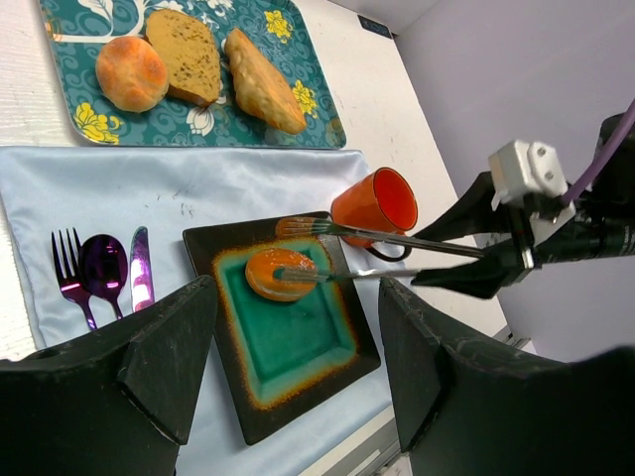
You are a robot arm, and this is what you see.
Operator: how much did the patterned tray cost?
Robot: Can't tell the tray's price from a photo.
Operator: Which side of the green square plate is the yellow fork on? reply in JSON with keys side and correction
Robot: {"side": "left", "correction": "the fork is purple, not yellow"}
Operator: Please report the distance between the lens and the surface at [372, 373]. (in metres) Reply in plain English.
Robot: Approximately 0.494 m.
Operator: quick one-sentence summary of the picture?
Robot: A gripper's tong-like metal prongs are at a round bread-like item on a dark-rimmed square plate, with a mug, shiny cutlery and a floral tray of bread-like items on the table around it.
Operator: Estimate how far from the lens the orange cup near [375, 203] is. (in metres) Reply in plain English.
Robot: About 0.481 m from the camera.
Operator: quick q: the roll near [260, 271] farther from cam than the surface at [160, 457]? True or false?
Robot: True.
